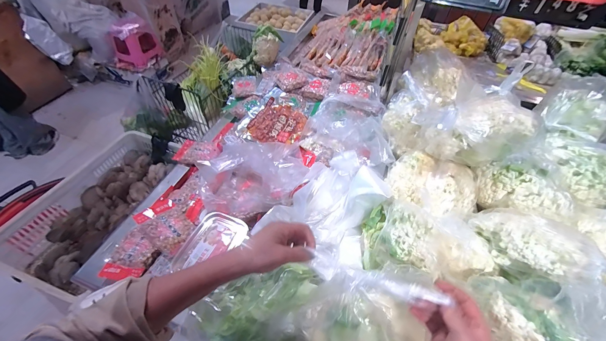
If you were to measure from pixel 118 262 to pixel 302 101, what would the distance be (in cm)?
70.3

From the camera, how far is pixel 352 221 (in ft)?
1.961

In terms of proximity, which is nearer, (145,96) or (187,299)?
(187,299)

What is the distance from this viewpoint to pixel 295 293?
1.564 feet

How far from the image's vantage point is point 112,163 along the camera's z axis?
106.6 centimetres

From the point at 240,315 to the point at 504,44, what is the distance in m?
1.556

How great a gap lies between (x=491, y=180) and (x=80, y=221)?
1.254 metres

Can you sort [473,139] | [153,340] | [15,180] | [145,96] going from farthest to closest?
[15,180] → [145,96] → [473,139] → [153,340]

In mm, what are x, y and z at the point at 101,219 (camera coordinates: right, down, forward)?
(-702, 171, 898)

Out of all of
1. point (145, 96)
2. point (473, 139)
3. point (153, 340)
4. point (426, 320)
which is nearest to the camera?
point (153, 340)

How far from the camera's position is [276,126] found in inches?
32.39

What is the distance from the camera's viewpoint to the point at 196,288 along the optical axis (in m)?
0.330

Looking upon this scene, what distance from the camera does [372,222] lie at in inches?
20.95

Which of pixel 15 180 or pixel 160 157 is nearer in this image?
pixel 160 157

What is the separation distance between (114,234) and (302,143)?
56.7cm

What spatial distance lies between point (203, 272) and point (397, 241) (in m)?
0.324

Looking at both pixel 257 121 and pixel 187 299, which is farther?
pixel 257 121

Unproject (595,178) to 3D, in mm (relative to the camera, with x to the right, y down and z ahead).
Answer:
(648, 18, 571)

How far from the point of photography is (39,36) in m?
1.902

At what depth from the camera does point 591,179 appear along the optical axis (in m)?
0.572

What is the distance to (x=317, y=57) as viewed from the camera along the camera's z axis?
1147mm

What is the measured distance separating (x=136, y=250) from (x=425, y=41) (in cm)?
139.5

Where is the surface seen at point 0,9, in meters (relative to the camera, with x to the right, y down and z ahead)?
(-2.062, -1.099, 1.759)
